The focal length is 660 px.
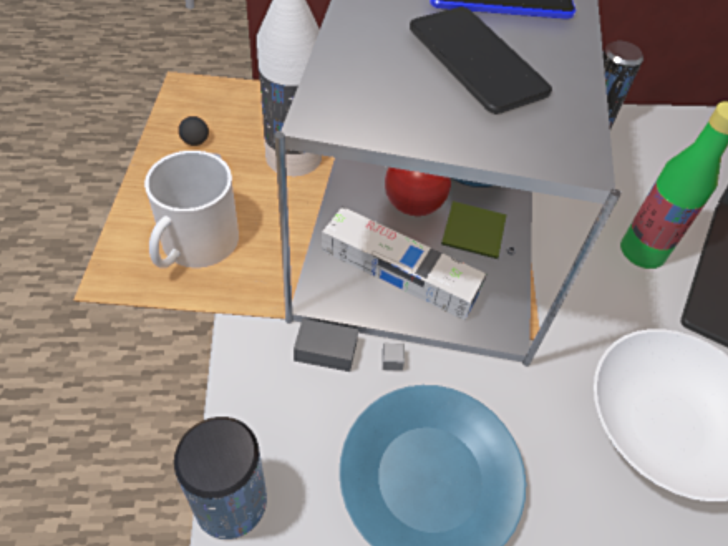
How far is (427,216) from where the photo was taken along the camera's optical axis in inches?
32.58

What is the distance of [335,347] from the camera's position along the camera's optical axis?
2.295 feet

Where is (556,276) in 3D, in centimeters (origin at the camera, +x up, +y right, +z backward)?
(-0.4, 23.8, -80.6)

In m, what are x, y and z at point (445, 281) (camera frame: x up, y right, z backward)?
(-0.009, 0.090, -0.724)

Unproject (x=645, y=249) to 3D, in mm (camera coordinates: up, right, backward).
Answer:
(29, 347, -797)

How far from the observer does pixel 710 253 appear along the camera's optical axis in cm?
82.7

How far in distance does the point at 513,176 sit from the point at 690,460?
380 mm

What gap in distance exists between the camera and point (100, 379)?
53.87 inches

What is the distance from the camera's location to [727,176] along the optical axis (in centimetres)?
93.0

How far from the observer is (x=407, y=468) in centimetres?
65.2

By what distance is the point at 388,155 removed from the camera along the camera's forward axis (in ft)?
1.693

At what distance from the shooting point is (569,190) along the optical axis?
1.678ft

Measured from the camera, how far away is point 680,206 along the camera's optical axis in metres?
0.728
